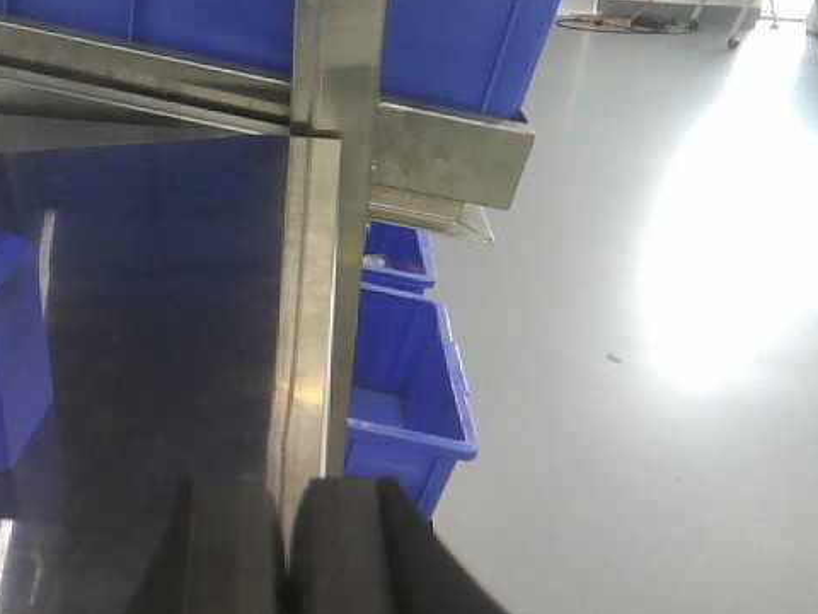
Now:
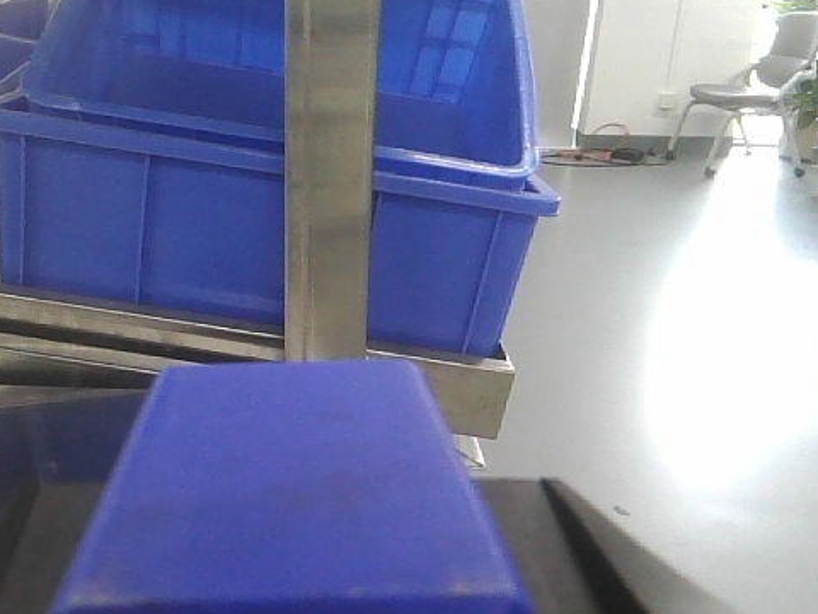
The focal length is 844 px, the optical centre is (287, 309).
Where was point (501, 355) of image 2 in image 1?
[522, 118]
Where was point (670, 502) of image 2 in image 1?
[663, 353]
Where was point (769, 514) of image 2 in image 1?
[761, 368]
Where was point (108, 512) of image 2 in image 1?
on the gripper
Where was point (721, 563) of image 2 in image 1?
[709, 411]
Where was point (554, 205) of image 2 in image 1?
out of view
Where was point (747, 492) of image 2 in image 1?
[740, 348]
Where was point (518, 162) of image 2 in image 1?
out of view
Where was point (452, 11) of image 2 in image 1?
out of view
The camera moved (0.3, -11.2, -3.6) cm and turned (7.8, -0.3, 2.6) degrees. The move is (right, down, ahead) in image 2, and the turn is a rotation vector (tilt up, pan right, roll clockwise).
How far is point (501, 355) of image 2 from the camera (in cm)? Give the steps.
Same point in image 1: (522, 118)
Lens distortion: small
Without the rotation = (522, 118) rotated by (-7.8, 0.3, -2.6) degrees = (515, 225)
Shift in y = 225 − 355 = -130 px
Pixels from centre = 225 − 309 = -84 px
Depth = (focal length × move down − pixels from centre × move ahead) ÷ shift = (844 × (-11.2) − (-84) × (-3.6)) ÷ (-130) = (-9452.8 − 302.4) ÷ (-130) = -9755.2 ÷ (-130) = 75.0 cm
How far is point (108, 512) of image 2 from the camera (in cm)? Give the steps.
Same point in image 1: it moves with the camera, so can't triangulate
Depth by eye ≈ 8.5 cm
